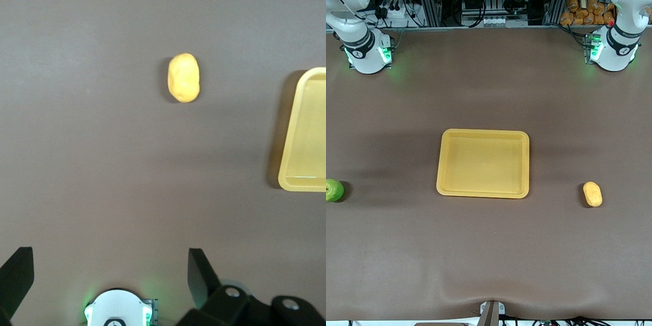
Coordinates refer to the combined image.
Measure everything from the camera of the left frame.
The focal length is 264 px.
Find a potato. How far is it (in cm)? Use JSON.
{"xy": [185, 78], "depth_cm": 49.1}
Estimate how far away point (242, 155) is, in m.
0.582
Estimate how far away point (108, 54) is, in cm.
53.4
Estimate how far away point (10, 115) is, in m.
0.582
